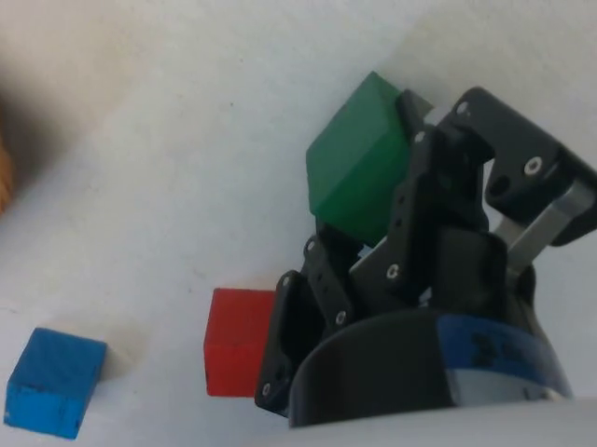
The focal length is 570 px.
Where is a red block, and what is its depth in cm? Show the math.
Position in the image: (235, 342)
Edges: (225, 396), (244, 289)
Apparent span = √((244 - 225)² + (396 - 289)²) = 109 px
Actual span ≈ 6.7 cm
Distance = focal length × actual span / apparent span = 570 × 6.7 / 109 = 35.0 cm
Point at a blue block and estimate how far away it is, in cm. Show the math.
Position in the image: (54, 376)
Edges: (13, 373), (93, 392)
Apparent span = √((93 - 13)² + (392 - 373)²) = 82 px
Actual span ≈ 5.1 cm
Distance = focal length × actual span / apparent span = 570 × 5.1 / 82 = 35.5 cm
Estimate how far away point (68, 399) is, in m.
0.366
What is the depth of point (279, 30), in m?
0.265
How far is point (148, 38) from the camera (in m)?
0.268
